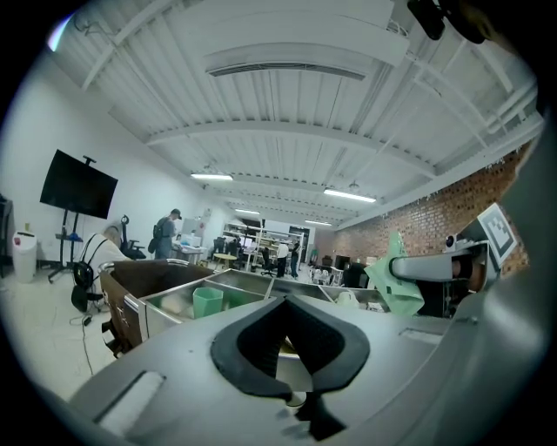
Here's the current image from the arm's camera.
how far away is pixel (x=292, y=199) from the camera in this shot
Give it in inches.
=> Estimated at 169.9 in.
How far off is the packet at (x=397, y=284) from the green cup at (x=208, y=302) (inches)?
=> They're about 12.6 in apart.
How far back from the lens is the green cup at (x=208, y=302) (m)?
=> Estimated at 0.227 m.
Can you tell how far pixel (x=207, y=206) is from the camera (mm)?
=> Looks like 4420 mm.
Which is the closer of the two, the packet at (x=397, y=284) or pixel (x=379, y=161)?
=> The packet at (x=397, y=284) is closer.
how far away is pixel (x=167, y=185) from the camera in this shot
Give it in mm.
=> 2713 mm from the camera.
